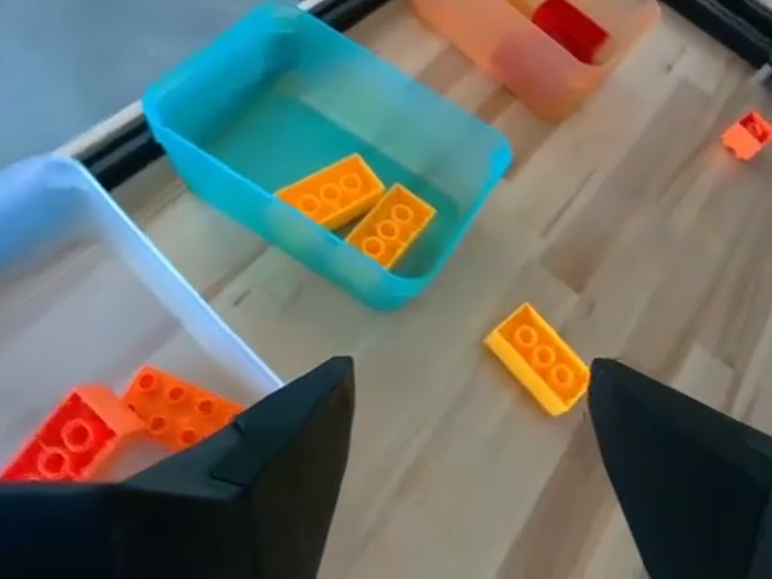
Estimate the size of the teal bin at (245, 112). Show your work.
Physical size ≈ 20.1 cm
Edges: (185, 60), (462, 236)
Size in the image = √((462 − 185)² + (236 − 60)²) = 328 px
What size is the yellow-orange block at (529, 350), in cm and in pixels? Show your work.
Physical size ≈ 6.7 cm
Edges: (502, 320), (577, 402)
Size in the image = √((577 − 502)² + (402 − 320)²) = 111 px
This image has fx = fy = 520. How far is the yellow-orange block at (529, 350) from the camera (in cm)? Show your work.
Distance = focal length × physical size ÷ size in the image = 520 × 6.7 ÷ 111 = 31.4 cm
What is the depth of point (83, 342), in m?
0.281
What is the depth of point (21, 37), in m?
1.321
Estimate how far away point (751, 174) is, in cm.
47.2
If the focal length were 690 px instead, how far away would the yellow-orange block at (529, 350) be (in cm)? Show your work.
Distance = focal length × physical size ÷ size in the image = 690 × 6.7 ÷ 111 = 41.6 cm
